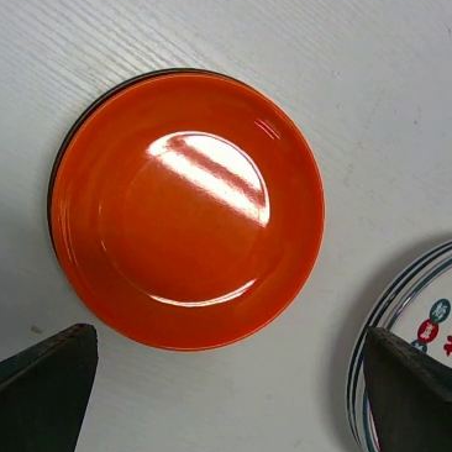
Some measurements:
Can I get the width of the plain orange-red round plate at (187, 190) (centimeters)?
That'd be about 15 cm.

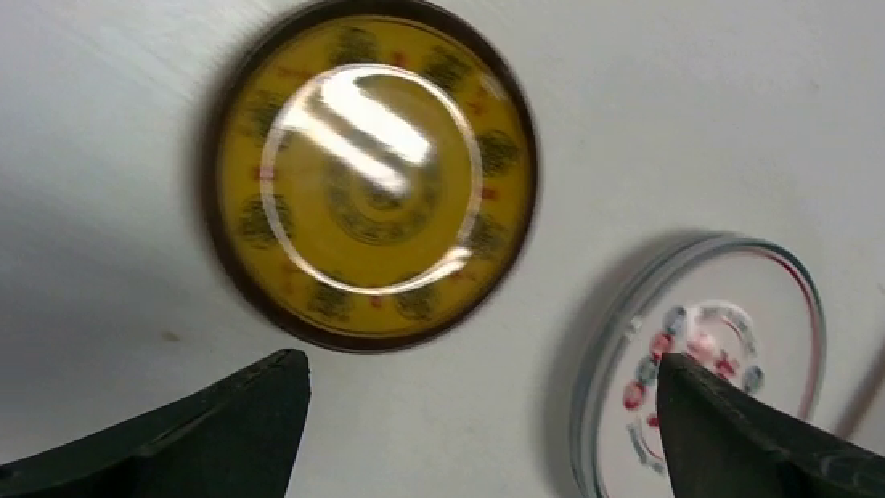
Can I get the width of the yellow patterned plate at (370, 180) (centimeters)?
That'd be about 15 cm.

